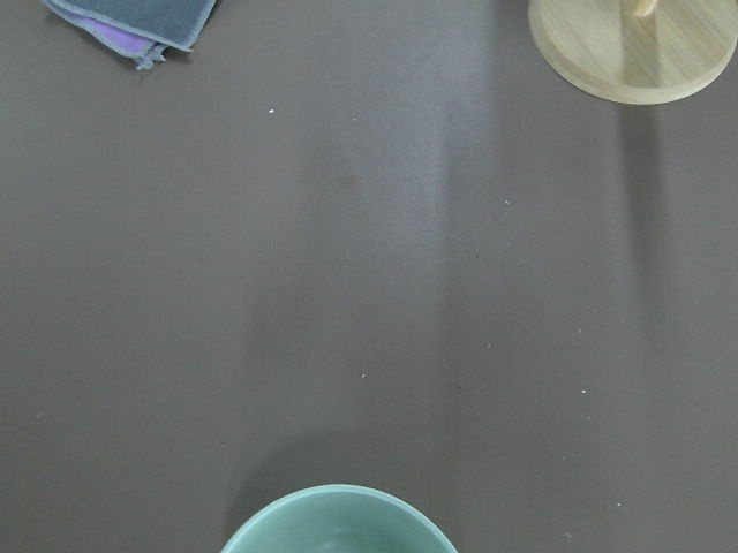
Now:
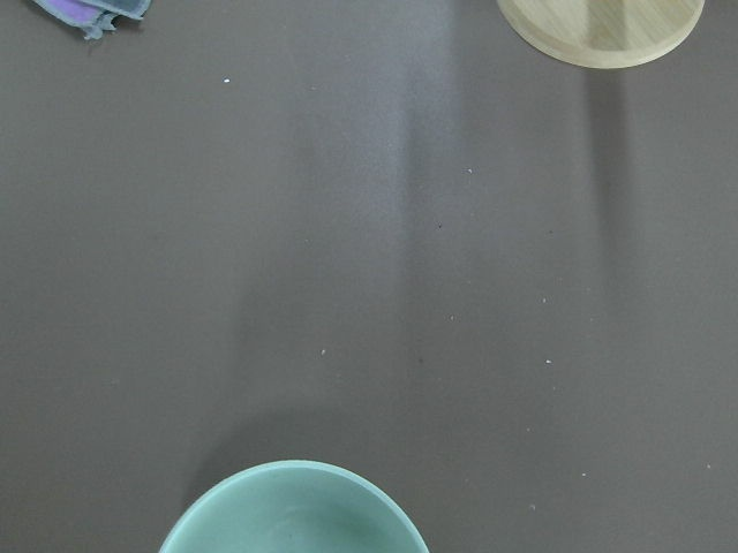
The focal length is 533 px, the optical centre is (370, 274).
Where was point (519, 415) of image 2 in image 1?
[555, 444]
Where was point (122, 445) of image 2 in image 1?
[168, 463]
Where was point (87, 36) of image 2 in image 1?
[138, 66]
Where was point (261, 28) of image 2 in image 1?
[304, 60]
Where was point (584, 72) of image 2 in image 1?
[619, 107]
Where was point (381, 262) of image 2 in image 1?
[419, 289]
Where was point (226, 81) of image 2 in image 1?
[271, 111]
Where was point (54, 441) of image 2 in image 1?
[103, 458]
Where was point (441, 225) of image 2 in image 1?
[478, 255]
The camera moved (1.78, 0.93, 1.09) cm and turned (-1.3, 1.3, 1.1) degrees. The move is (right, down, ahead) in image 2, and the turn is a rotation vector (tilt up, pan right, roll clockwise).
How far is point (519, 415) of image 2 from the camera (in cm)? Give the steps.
Same point in image 1: (555, 444)
Lens distortion: small
Corrected for the turn = (555, 444) rotated by (1.3, -1.3, -1.1) degrees = (543, 426)
Disparity in x = 543 - 519 = 24 px
Pixels from centre = 543 - 370 = 173 px
Depth = (focal length · move right - pixels from centre · move ahead) / disparity = (533 · 1.78 - 173 · 1.09) / 24 = (948.74 - 188.57) / 24 = 760.17 / 24 = 31.7 cm
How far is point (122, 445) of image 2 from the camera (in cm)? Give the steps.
Same point in image 1: (168, 463)
Lens distortion: small
Corrected for the turn = (168, 463) rotated by (1.3, -1.3, -1.1) degrees = (159, 455)
Disparity in x = 159 - 122 = 37 px
Pixels from centre = 159 - 370 = -211 px
Depth = (focal length · move right - pixels from centre · move ahead) / disparity = (533 · 1.78 - (-211) · 1.09) / 37 = (948.74 - (-229.99)) / 37 = 1178.73 / 37 = 31.9 cm
